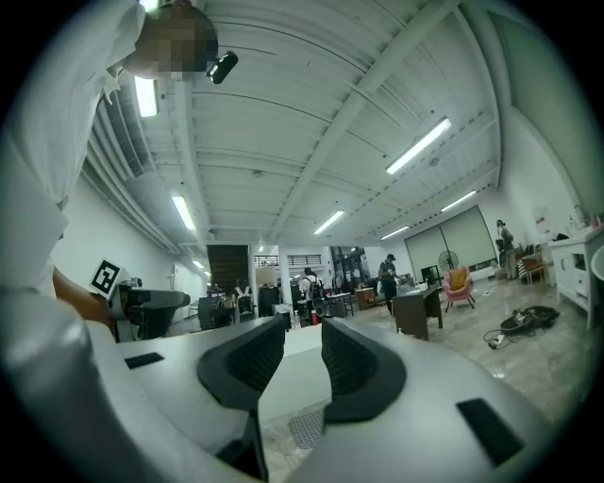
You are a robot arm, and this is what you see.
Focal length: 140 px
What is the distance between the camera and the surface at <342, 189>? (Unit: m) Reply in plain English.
I'd estimate 2.69 m.
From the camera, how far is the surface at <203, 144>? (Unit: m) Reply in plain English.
The depth is 1.39 m.
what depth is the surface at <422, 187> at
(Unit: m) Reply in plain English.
Close to 2.70 m.
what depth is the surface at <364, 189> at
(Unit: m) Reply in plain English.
Roughly 2.75 m from the viewpoint.
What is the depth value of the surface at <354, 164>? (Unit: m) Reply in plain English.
Maybe 2.13 m.
